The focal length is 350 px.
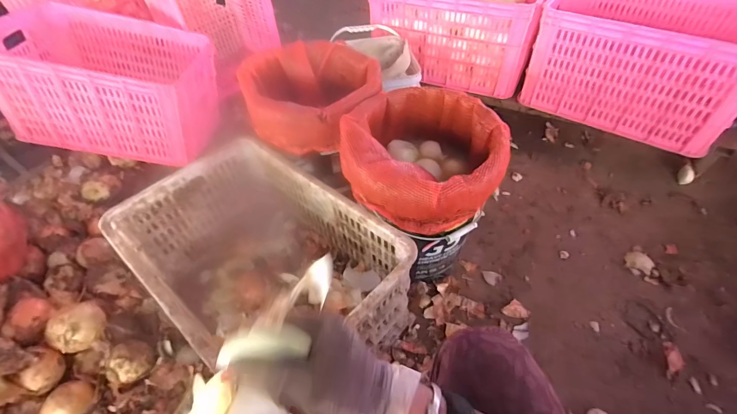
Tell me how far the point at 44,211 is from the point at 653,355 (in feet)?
5.180

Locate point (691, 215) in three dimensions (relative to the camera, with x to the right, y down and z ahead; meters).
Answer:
(0.941, 0.025, 1.024)

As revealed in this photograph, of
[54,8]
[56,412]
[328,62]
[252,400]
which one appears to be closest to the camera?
[252,400]

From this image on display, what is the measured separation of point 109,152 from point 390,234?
96.6 centimetres

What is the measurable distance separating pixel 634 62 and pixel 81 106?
1478 millimetres

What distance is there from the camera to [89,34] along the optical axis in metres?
1.153

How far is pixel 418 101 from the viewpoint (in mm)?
791

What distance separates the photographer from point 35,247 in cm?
90.8

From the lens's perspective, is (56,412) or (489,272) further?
(489,272)

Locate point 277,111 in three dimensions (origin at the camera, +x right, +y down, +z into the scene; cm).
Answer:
(-19.5, -20.3, 75.0)

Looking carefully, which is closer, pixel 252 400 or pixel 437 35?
pixel 252 400

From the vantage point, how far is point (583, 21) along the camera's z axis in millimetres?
908

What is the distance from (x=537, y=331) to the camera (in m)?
0.792

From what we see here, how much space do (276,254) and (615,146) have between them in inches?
45.15

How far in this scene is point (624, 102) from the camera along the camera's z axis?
0.984 metres

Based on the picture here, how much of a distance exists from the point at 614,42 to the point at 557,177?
393 millimetres

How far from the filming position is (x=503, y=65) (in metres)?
1.098

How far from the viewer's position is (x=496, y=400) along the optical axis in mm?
324

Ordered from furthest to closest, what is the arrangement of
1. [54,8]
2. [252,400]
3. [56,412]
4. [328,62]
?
[54,8] > [328,62] > [56,412] > [252,400]

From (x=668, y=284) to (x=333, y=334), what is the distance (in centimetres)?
99.8

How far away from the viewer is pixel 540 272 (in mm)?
904

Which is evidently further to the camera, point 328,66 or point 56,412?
point 328,66

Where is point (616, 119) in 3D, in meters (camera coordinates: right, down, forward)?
(0.725, -0.257, 1.025)
